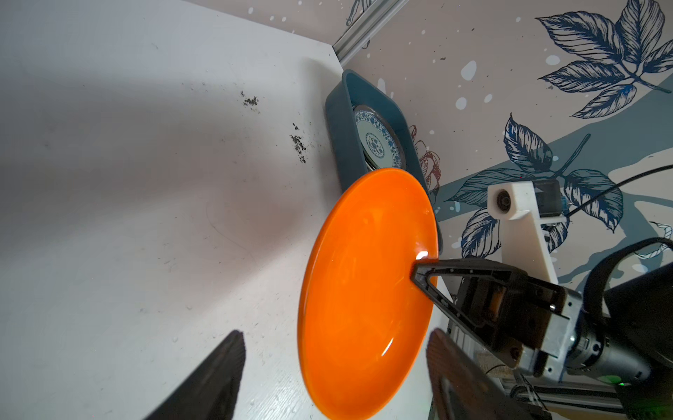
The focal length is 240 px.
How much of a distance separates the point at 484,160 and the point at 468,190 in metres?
0.076

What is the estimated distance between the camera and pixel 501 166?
1.733 feet

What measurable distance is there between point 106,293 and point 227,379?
169 millimetres

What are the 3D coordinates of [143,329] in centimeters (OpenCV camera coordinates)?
(-15.2, 9.3, 18.7)

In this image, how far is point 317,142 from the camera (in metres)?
0.425

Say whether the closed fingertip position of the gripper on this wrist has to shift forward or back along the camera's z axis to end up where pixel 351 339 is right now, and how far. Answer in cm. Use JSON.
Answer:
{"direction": "forward", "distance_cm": 6.4}

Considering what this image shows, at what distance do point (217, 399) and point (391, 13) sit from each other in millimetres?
702

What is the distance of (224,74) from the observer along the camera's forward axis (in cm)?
32.4

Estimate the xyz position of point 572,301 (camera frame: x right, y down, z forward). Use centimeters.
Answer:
(16.8, 6.4, 16.7)

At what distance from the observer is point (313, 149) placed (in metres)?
0.412

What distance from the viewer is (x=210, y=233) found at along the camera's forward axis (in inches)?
9.69

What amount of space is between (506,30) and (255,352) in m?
0.652

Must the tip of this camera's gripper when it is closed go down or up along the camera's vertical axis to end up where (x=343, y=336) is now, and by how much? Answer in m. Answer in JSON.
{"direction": "down", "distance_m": 0.028}

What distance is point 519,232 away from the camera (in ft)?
0.691

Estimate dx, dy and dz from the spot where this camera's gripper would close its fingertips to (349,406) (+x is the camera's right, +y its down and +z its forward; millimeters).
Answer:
(9, 61, 46)

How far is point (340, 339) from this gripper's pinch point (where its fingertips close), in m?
0.062

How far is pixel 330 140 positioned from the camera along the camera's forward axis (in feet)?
1.491

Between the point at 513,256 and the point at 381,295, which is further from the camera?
the point at 513,256

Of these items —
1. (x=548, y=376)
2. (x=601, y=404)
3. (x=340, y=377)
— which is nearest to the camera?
(x=340, y=377)

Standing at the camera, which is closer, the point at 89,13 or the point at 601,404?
the point at 89,13

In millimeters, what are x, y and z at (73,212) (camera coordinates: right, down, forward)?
(-198, 6, 179)

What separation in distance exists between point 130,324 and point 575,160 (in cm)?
70.0

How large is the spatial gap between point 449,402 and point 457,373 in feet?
0.048

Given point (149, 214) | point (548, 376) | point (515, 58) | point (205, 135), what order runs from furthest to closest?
1. point (515, 58)
2. point (205, 135)
3. point (149, 214)
4. point (548, 376)

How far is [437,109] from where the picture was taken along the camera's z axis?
56.3cm

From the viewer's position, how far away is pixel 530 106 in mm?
468

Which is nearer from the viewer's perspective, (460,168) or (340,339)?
(340,339)
